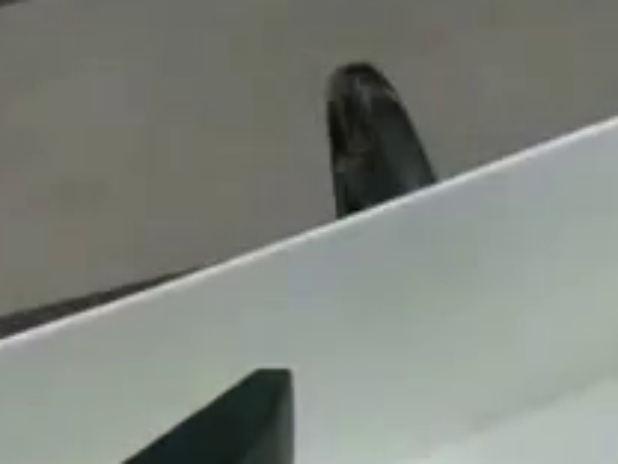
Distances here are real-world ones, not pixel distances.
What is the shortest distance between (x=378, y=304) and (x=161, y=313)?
32mm

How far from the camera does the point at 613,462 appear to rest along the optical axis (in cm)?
18.5

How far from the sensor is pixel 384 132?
0.21m

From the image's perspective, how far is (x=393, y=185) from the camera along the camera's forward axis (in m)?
0.21

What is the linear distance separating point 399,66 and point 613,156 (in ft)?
4.58

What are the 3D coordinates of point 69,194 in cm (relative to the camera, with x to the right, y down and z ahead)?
(-34.7, -5.4, 144.9)

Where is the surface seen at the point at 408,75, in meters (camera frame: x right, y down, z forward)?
(0.158, -0.243, 1.500)

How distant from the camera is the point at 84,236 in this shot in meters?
1.40

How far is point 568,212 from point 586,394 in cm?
6.0

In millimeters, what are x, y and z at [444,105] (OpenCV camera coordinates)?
(208, -191, 1454)

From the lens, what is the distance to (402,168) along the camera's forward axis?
0.20 meters

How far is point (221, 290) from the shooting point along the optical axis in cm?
14.2

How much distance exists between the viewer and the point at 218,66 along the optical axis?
5.173ft

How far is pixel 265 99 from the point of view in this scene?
1515 millimetres

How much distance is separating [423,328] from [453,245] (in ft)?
0.06

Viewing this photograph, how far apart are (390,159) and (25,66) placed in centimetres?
152.9

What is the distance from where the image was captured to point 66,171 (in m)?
1.48
